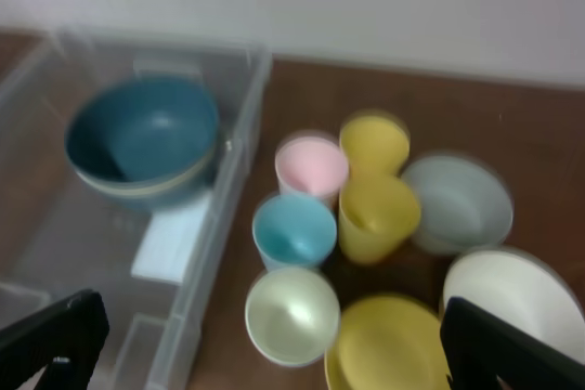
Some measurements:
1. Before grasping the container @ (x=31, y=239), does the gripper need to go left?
yes
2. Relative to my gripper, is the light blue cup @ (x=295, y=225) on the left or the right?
Right, I think.
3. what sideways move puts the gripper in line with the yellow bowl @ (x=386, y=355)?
My estimate is 11.2 cm right.
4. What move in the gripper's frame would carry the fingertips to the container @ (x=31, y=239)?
The hand-frame displacement from the fingertips to the container @ (x=31, y=239) is 28.2 cm left, 15.0 cm down and 27.9 cm forward.
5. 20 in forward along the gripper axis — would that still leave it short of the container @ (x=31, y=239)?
no
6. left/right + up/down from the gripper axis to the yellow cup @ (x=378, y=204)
It's 11.3 cm right and 9.2 cm down in the gripper's frame.
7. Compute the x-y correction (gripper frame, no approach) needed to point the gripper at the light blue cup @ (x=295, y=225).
Go 2.7 cm right and 11.8 cm down.
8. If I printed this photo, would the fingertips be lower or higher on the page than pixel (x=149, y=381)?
In the photo, the fingertips appear higher than pixel (x=149, y=381).
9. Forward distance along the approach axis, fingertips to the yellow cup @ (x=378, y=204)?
Approx. 26.0 cm.
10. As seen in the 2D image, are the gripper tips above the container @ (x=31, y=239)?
No.
